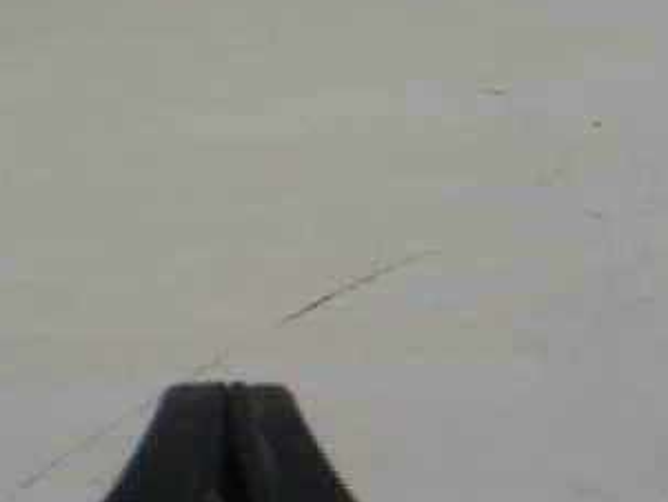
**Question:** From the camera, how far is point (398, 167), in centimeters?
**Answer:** ~44.6 cm

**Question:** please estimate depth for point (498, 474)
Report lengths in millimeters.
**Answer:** ~328 mm

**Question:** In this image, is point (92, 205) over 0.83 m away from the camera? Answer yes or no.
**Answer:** no

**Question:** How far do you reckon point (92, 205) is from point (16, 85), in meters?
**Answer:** ~0.113 m

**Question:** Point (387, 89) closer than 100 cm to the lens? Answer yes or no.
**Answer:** yes

